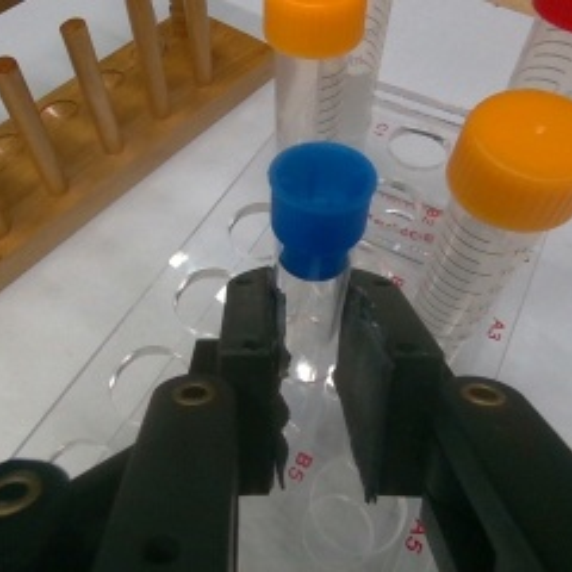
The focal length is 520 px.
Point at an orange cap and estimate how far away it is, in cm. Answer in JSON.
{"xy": [532, 148], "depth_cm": 7.4}
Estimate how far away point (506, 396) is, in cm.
6.9
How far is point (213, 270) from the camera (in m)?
0.117
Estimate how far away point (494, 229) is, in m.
0.083
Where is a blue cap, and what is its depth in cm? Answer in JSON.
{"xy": [322, 175], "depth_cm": 6.6}
